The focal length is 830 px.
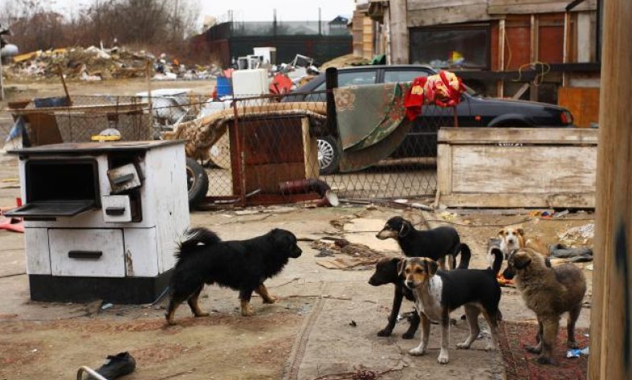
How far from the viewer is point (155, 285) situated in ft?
22.8

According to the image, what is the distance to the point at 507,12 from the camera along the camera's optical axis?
58.1 ft

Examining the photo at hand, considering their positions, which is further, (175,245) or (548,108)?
(548,108)

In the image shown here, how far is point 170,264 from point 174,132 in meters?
6.63

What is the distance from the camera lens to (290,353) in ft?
17.7

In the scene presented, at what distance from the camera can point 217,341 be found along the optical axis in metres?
5.90

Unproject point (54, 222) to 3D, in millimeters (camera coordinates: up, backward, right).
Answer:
(-277, -6951, -2206)

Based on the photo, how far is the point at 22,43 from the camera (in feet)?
140

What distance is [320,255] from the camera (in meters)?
8.60

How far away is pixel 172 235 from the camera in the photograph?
7.25 metres

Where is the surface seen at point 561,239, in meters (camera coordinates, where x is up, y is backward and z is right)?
(-0.55, -9.31, 2.74)

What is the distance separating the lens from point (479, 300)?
5.37 metres

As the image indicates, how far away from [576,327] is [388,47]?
1414cm

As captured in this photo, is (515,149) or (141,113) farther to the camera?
(141,113)

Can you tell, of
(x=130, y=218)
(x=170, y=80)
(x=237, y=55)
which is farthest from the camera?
(x=237, y=55)

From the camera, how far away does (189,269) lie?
6319mm

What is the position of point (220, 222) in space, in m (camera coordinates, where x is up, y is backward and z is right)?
(-0.41, -10.38, -1.20)

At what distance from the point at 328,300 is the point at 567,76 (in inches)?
450

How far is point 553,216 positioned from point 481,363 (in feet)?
18.1

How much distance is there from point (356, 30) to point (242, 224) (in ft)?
85.7

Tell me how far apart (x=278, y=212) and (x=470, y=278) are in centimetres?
566

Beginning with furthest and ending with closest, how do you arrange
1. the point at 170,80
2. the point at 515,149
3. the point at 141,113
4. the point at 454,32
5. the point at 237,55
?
the point at 237,55 > the point at 170,80 > the point at 454,32 > the point at 141,113 > the point at 515,149

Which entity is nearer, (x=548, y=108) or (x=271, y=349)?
(x=271, y=349)
